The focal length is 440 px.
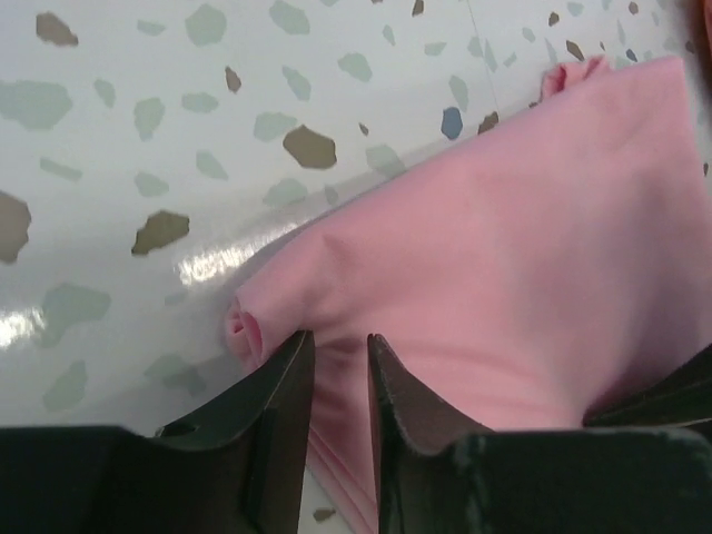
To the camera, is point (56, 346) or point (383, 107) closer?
point (56, 346)

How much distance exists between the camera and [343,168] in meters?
0.169

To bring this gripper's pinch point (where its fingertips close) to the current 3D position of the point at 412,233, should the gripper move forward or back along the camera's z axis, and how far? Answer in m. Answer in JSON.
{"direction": "forward", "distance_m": 0.022}

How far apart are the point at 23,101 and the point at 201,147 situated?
49mm

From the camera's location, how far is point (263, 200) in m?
0.153

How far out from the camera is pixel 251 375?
0.337 feet

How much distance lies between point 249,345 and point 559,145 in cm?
16.6

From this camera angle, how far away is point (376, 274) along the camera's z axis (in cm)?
16.3

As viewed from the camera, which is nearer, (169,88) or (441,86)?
(169,88)

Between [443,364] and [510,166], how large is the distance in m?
0.093

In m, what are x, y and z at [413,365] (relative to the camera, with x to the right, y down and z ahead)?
(0.020, 0.038, 0.174)

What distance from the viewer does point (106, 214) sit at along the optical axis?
0.429ft

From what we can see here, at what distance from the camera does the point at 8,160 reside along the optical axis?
0.120 metres

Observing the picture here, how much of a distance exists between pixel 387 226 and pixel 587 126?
122 millimetres

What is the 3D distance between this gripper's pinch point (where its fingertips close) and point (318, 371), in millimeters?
18

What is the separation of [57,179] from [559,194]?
0.200 metres

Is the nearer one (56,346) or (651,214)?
(56,346)

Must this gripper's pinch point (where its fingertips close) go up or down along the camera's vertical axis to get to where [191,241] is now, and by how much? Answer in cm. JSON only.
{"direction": "up", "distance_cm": 3.4}

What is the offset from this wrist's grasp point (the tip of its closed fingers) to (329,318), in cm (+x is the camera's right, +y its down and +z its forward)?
(-0.4, -0.7, 1.1)

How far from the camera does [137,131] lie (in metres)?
0.136

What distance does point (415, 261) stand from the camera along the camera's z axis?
171 mm

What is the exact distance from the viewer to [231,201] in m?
0.148

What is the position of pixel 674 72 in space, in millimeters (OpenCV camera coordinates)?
(165, -104, 227)

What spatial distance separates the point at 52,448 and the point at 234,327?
0.115 meters

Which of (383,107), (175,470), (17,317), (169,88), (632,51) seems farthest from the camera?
(632,51)

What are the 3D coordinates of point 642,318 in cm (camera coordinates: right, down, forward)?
(14.8, 2.6, 22.8)

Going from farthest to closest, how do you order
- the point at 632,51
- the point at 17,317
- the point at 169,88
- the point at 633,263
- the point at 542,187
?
the point at 632,51 > the point at 633,263 > the point at 542,187 > the point at 169,88 > the point at 17,317
